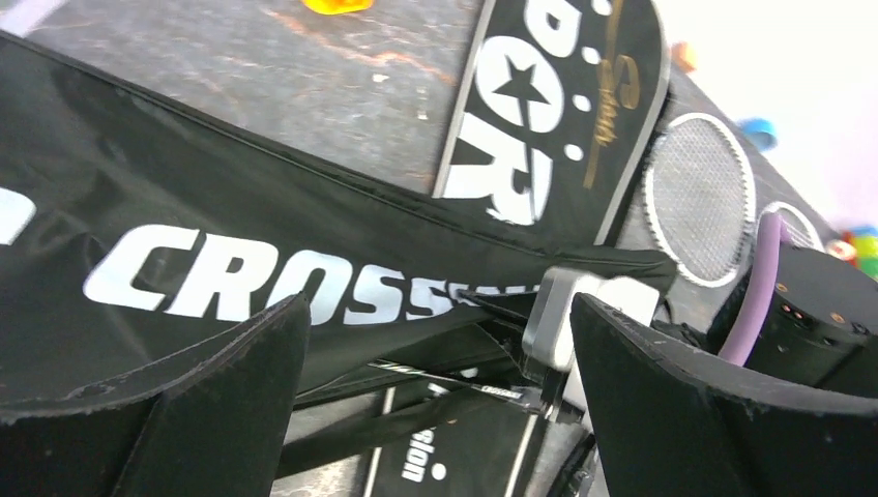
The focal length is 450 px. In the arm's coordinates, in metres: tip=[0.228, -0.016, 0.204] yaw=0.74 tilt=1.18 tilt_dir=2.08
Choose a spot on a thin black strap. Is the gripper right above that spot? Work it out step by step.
Thin black strap: pixel (346, 439)
Spot straight below the gripper: (325, 330)
Error right in the image ≈ 0.027 m
Error up in the image ≈ -0.071 m
Image right, in the arm's axes = (cos(yaw), sin(yaw)) = (cos(0.74), sin(0.74)) = (0.738, 0.674)
Image up, in the arm's axes = (-sin(yaw), cos(yaw)) = (-0.674, 0.738)
Move = error right × image right + error up × image up = 0.027 × (0.738, 0.674) + (-0.071) × (-0.674, 0.738) = (0.068, -0.034) m
Goal = tip + move = (0.228, -0.016) + (0.068, -0.034) = (0.296, -0.050) m
Length of the move = √(0.068² + (-0.034)²) = 0.076 m
Lined up (within 0.02 m)? 0.076 ≥ 0.02, so no
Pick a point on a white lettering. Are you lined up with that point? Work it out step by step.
White lettering: pixel (208, 282)
Spot straight below the gripper: (325, 330)
Error right in the image ≈ -0.069 m
Error up in the image ≈ 0.030 m
Image right, in the arm's axes = (cos(yaw), sin(yaw)) = (cos(0.74), sin(0.74)) = (0.738, 0.674)
Image up, in the arm's axes = (-sin(yaw), cos(yaw)) = (-0.674, 0.738)
Move = error right × image right + error up × image up = -0.069 × (0.738, 0.674) + 0.030 × (-0.674, 0.738) = (-0.071, -0.024) m
Goal = tip + move = (0.228, -0.016) + (-0.071, -0.024) = (0.157, -0.040) m
Length of the move = √((-0.071)² + (-0.024)²) = 0.075 m
Lined up (within 0.02 m)? 0.075 ≥ 0.02, so no
